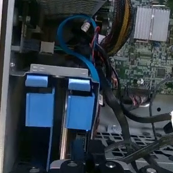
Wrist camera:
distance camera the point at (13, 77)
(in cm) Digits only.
17.6

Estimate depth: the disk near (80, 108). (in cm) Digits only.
18.4

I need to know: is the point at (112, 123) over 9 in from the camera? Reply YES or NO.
YES

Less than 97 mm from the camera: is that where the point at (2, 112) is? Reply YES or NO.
NO

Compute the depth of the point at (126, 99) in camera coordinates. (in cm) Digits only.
32.5

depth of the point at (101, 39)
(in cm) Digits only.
26.6

